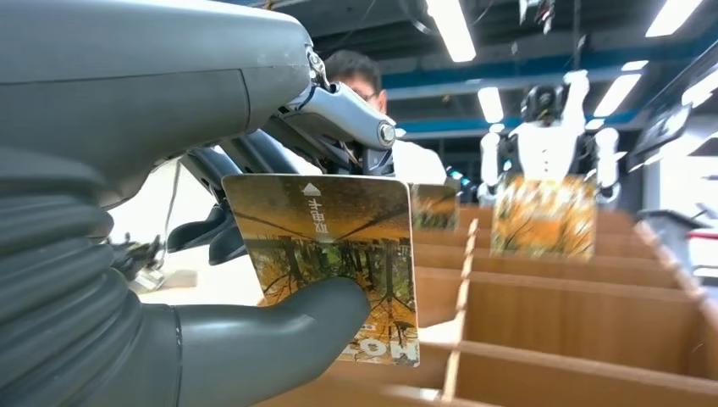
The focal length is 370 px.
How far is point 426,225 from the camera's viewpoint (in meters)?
0.245

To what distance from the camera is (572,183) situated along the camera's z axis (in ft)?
0.679

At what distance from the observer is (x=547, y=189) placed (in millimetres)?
212
